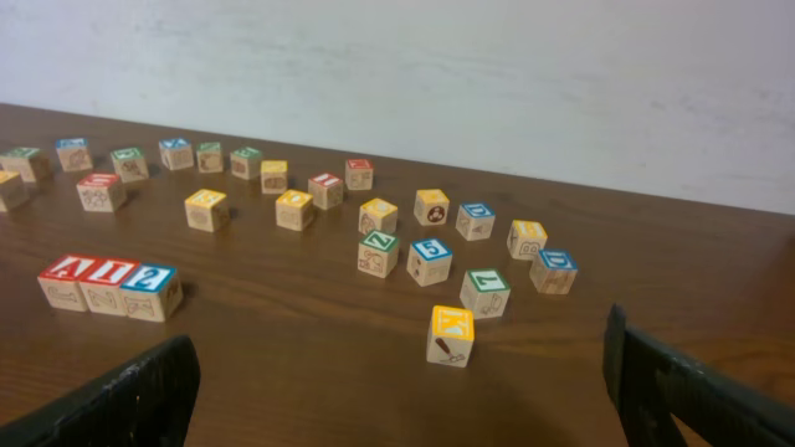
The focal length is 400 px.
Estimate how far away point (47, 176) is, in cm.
46.8
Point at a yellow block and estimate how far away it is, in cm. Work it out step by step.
Pixel: (450, 330)
Edges: (447, 364), (455, 309)
Size in pixels = sqrt((455 - 447)^2 + (364 - 309)^2) = 56 px
Actual size ≈ 4.0 cm
Distance = focal length * actual size / size in pixels = 400 * 4.0 / 56 = 28.6 cm
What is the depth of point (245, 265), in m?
0.368
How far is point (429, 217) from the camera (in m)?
0.457
